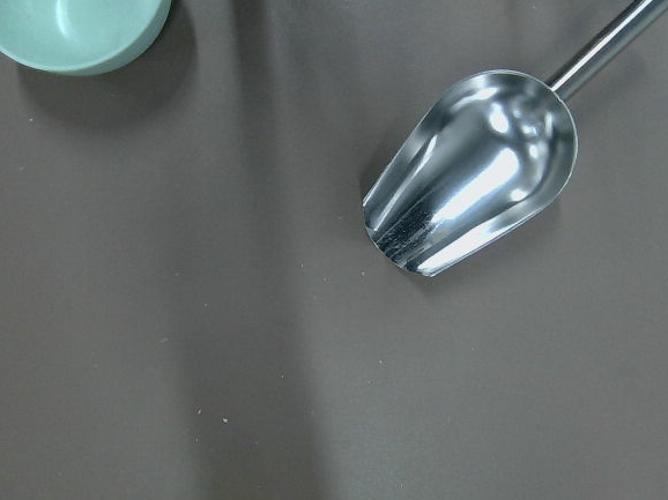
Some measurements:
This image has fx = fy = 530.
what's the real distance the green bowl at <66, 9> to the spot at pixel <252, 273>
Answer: From the green bowl at <66, 9> to the spot at pixel <252, 273> it is 9.3 inches.
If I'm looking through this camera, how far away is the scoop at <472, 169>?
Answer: Looking through the camera, the scoop at <472, 169> is about 14.2 inches away.
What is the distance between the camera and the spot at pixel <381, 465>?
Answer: From the viewpoint of this photo, the spot at pixel <381, 465> is 15.1 inches away.
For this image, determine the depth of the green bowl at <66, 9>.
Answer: In camera coordinates, the green bowl at <66, 9> has a depth of 15.1 inches.
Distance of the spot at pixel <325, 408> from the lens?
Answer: In camera coordinates, the spot at pixel <325, 408> has a depth of 15.1 inches.
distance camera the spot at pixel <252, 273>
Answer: The distance from the camera to the spot at pixel <252, 273> comes out to 15.2 inches.
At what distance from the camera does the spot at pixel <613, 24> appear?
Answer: In camera coordinates, the spot at pixel <613, 24> has a depth of 13.4 inches.
